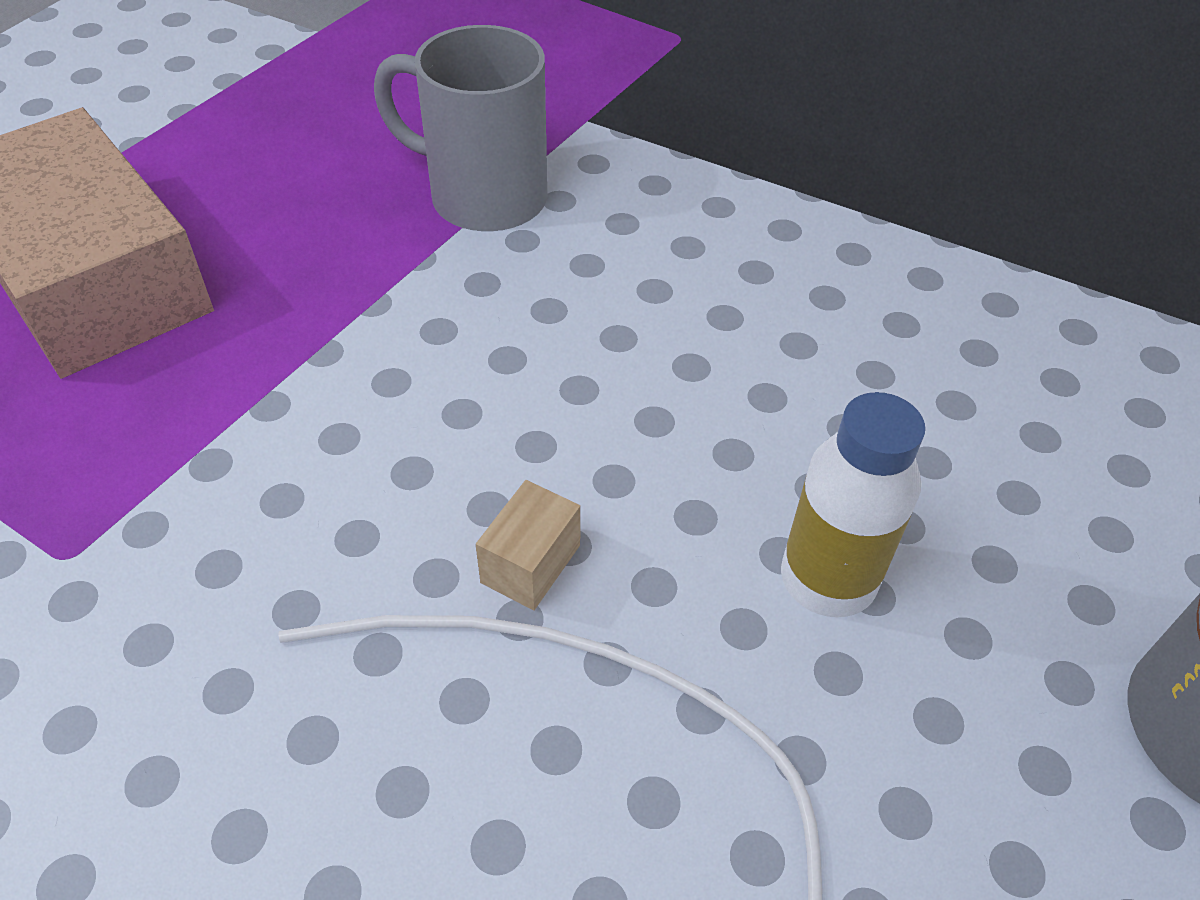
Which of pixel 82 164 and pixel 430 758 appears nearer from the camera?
pixel 430 758

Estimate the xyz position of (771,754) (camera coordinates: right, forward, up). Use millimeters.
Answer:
(67, 408, -119)

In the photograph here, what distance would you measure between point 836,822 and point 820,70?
72.4 centimetres

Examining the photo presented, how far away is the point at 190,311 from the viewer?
1.812ft

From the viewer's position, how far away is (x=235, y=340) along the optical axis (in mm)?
549

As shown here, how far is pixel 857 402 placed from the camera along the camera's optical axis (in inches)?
15.37

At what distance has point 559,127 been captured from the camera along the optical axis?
67.8cm

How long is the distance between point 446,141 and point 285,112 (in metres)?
0.175

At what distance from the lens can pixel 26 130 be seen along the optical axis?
568 mm

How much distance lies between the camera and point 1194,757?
0.386 meters

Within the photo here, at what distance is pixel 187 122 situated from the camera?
673mm

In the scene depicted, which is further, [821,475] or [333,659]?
[333,659]

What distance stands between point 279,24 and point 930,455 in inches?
21.88

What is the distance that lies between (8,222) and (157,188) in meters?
0.122

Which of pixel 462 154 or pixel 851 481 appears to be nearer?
pixel 851 481

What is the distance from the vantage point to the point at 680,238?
61.0 cm

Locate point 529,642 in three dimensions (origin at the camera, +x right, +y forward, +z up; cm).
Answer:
(-3.0, 44.1, -8.1)
